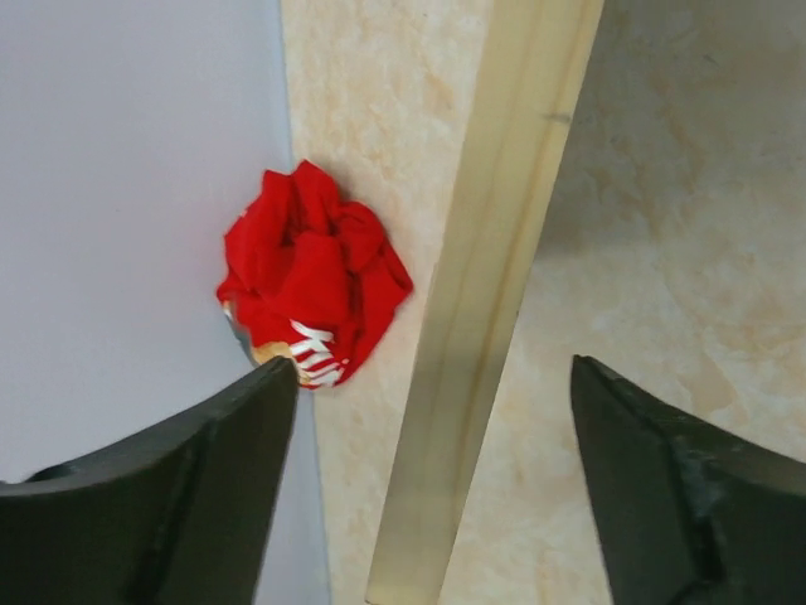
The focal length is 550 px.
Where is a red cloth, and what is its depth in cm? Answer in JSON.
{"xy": [317, 284], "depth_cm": 49.4}
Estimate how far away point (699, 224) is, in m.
0.317
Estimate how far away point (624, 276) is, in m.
0.354
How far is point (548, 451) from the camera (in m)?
0.411
